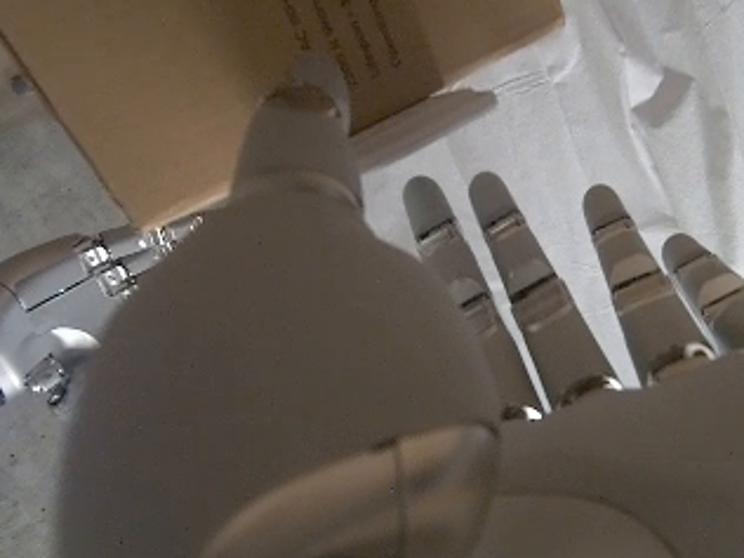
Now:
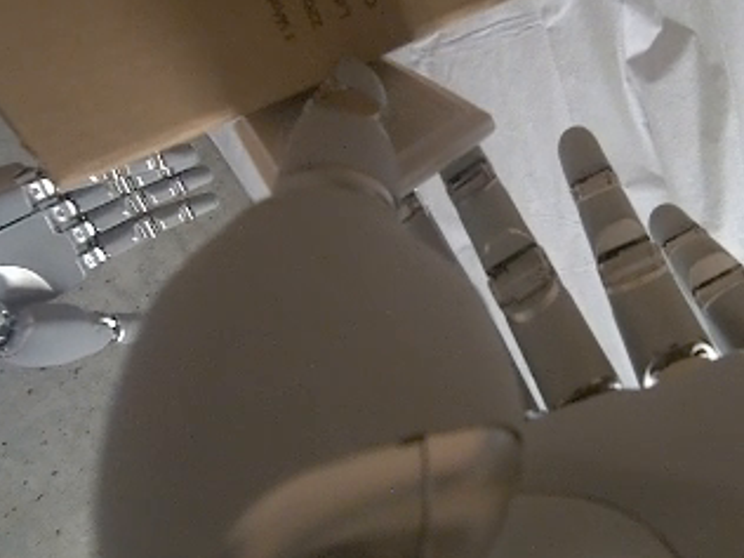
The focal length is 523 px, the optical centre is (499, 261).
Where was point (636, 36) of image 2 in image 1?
[639, 86]
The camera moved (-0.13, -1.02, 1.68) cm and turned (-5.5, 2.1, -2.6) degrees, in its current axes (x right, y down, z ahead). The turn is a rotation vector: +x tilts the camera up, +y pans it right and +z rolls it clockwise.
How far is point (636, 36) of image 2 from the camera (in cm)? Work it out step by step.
Match in image 1: (639, 86)
Lens distortion: small, but non-square pixels can throw off triangulation
Depth: about 60.2 cm
